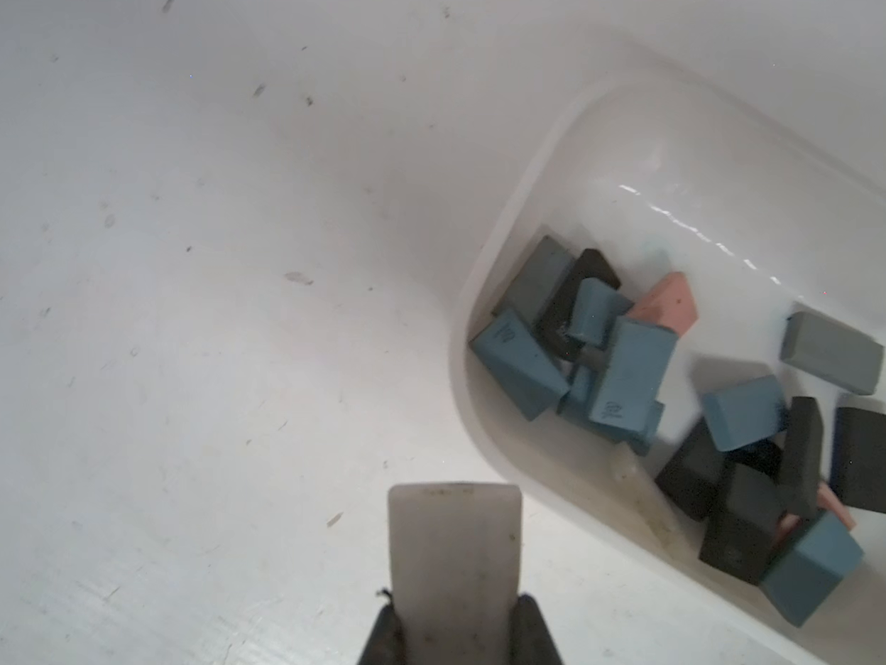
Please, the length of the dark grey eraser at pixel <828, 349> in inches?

1.9 inches.

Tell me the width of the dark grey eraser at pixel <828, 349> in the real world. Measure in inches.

1.1 inches.

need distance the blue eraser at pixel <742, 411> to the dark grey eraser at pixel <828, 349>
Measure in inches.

2.4 inches.

